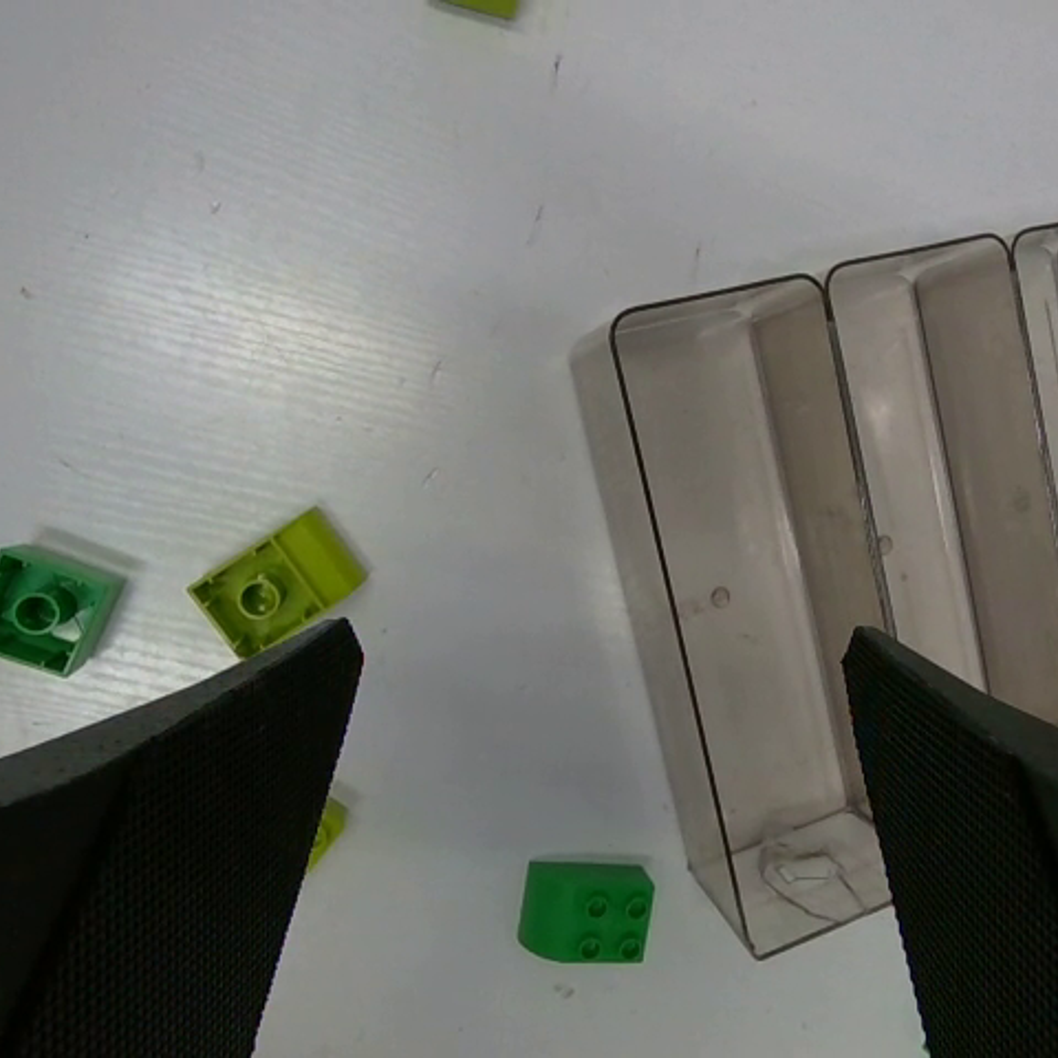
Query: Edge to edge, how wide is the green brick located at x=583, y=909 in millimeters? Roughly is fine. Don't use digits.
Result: forty-eight millimetres
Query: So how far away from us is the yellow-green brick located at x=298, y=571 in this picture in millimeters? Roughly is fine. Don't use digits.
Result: two hundred eighty-six millimetres
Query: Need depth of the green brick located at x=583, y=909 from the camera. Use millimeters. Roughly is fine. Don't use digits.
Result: three hundred twenty-four millimetres
